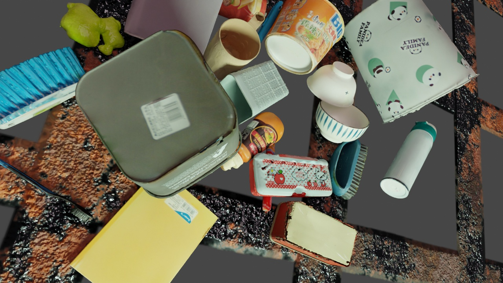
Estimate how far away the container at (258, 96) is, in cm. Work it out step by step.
Edges: (230, 99), (280, 74)
Actual size ≈ 11.0 cm
Apparent size = √((280 - 230)² + (99 - 74)²) = 56 px
Focal length ≈ 360 px
Depth = focal length · actual size / apparent size = 360 · 11.0 / 56 = 70.7 cm
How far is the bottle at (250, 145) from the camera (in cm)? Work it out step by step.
Edges: (271, 112), (236, 168)
Actual size ≈ 13.0 cm
Apparent size = √((271 - 236)² + (168 - 112)²) = 66 px
Depth = focal length · actual size / apparent size = 360 · 13.0 / 66 = 70.9 cm
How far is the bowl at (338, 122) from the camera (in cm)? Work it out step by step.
Edges: (316, 122), (369, 122)
Actual size ≈ 11.8 cm
Apparent size = 369 - 316 = 53 px
Depth = focal length · actual size / apparent size = 360 · 11.8 / 53 = 80.2 cm
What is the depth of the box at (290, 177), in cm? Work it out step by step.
Edges: (249, 174), (329, 174)
Actual size ≈ 16.1 cm
Apparent size = 329 - 249 = 80 px
Depth = focal length · actual size / apparent size = 360 · 16.1 / 80 = 72.5 cm
